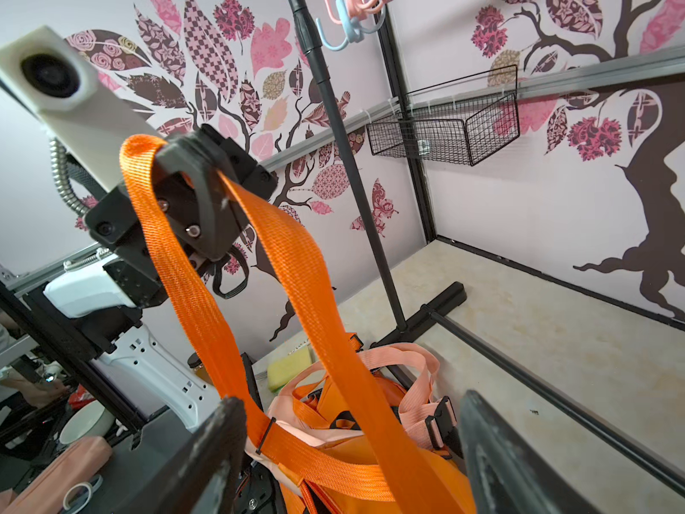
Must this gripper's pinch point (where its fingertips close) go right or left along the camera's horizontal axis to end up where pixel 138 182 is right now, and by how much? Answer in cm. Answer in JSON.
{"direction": "left", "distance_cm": 10.4}

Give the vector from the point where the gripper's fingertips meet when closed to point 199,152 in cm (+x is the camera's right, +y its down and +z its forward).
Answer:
(-7.3, -9.5, 4.4)

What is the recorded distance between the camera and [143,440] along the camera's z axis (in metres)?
0.747

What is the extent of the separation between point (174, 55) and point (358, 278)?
72.3 cm

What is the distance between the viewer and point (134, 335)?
471 mm

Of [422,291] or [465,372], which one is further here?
[422,291]

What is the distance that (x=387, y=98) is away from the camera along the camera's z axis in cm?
85.5

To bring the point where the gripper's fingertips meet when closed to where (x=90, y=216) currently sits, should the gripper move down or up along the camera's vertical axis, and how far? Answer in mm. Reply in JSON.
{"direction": "up", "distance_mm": 68}

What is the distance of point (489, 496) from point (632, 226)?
692mm

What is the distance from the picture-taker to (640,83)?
43.0 centimetres

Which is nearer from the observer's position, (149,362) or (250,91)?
(149,362)

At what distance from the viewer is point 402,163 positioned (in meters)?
0.931

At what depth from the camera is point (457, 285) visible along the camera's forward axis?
72.4 cm

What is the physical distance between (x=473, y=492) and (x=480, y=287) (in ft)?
2.419

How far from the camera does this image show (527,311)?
0.637 metres

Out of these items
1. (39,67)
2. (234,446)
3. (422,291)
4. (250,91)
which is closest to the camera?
(234,446)

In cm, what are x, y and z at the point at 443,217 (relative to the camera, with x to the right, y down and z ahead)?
(34.8, -12.9, 97.1)

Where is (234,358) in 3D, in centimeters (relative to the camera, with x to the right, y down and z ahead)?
(-5.3, 4.6, 14.5)

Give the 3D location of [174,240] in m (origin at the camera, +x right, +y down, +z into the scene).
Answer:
(-0.079, -0.007, 0.139)

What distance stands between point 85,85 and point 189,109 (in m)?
0.570

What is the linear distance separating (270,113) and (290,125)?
5.4 cm

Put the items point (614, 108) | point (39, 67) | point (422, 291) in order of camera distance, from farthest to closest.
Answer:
point (422, 291) > point (614, 108) > point (39, 67)

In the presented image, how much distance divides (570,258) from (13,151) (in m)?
1.174

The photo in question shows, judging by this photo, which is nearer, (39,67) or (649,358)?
(39,67)

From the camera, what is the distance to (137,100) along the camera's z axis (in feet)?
2.002

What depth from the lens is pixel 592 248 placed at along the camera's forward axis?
60.7 centimetres

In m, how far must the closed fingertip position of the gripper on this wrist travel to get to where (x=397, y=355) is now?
0.527
